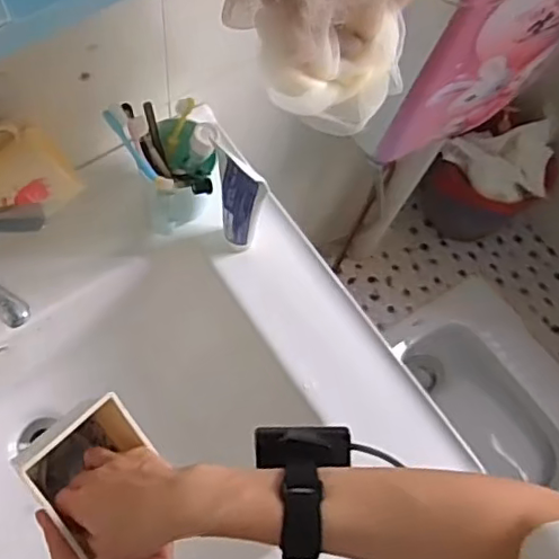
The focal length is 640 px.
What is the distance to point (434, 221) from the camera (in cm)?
162.8

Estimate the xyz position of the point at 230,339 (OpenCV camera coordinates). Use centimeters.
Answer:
(-5.7, 6.5, 71.7)

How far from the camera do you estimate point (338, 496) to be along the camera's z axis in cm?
42.8

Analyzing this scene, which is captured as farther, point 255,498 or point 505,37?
point 505,37

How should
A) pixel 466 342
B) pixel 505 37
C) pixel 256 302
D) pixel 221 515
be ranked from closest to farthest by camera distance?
1. pixel 221 515
2. pixel 256 302
3. pixel 505 37
4. pixel 466 342

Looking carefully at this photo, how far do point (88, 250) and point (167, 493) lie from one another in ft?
1.094

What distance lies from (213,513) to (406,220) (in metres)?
1.286

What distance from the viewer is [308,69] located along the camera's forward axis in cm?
49.3

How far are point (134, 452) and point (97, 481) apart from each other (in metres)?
0.035

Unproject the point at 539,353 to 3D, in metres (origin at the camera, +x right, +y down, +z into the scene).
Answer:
(0.567, 0.157, 1.556)

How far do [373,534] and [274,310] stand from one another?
29.2 cm

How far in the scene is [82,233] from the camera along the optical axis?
0.696 metres

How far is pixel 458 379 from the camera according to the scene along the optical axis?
1.645 meters

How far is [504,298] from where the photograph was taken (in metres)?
1.595

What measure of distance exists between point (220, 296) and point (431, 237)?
103.7 cm

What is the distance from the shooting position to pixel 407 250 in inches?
63.93

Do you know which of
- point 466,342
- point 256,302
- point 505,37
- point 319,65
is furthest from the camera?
point 466,342

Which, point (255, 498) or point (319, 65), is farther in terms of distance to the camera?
point (319, 65)

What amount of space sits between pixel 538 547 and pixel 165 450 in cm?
45.8

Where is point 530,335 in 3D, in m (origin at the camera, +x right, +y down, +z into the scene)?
(0.553, 0.119, 1.566)

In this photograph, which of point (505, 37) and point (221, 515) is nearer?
point (221, 515)

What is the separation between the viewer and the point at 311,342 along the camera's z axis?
2.220 feet

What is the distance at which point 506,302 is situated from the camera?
5.188 ft
